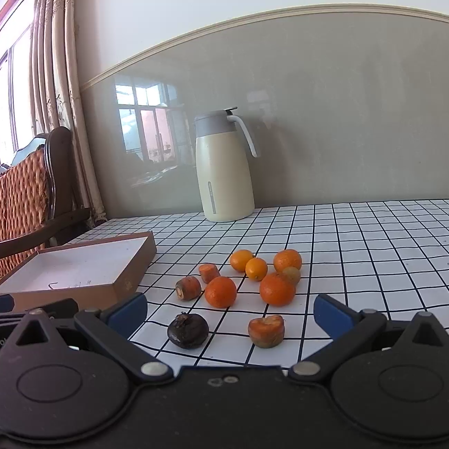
**Question:** To slide the box @ x=98, y=273 toward the centre of the photo, which side of it should you push on, right or left? Format: JSON
**Answer:** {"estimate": "left"}

**Question:** Which vertical rule-of-thirds line is the box @ x=98, y=273 nearer to: right or left? Format: JSON
**Answer:** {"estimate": "left"}

